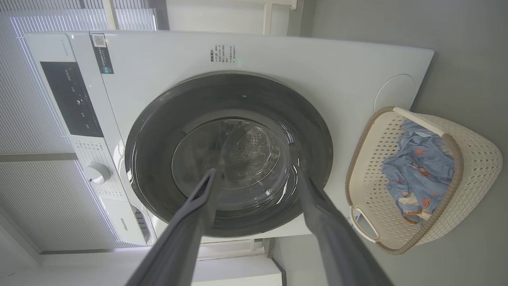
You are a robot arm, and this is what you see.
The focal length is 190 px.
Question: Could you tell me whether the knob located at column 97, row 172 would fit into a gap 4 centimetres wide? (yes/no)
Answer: No.

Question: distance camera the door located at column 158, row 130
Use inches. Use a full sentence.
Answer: Relative to the camera, the door located at column 158, row 130 sits at a depth of 14.9 inches.

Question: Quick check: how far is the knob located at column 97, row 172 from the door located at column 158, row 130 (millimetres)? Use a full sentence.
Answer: The Euclidean distance from the knob located at column 97, row 172 to the door located at column 158, row 130 measures 200 millimetres.

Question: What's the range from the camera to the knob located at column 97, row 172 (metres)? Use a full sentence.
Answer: Looking through the camera, the knob located at column 97, row 172 is about 0.434 metres away.

